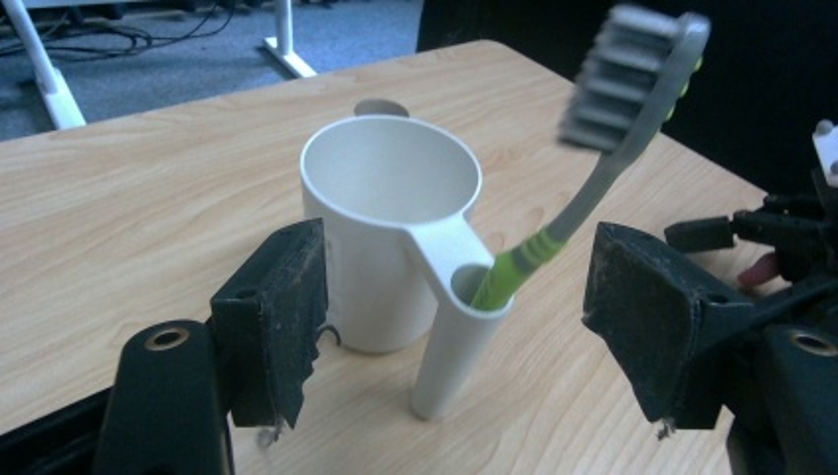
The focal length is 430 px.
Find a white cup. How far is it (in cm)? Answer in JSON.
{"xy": [380, 226], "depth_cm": 15.4}
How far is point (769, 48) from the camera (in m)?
0.938
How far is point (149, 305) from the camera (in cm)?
22.3
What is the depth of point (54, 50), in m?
1.459
